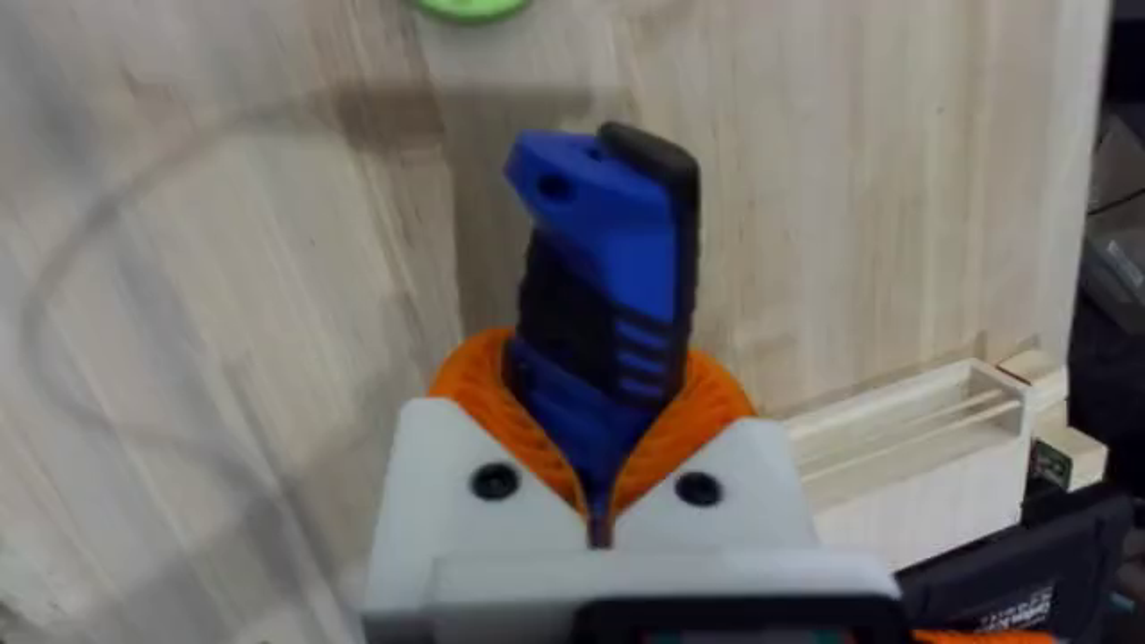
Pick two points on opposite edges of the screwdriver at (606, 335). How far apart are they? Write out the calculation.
Actual size ≈ 4.5 cm
Edges: (516, 335), (687, 335)
Size in the image = 687 − 516 = 171 px
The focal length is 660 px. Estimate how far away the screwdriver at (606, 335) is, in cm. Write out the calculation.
Distance = focal length × actual size ÷ size in the image = 660 × 4.5 ÷ 171 = 17.4 cm
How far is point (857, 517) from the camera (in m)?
0.42
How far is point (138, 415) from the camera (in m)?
0.32
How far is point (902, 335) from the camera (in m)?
0.44
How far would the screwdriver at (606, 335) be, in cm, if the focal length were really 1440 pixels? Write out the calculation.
Distance = focal length × actual size ÷ size in the image = 1440 × 4.5 ÷ 171 = 37.9 cm
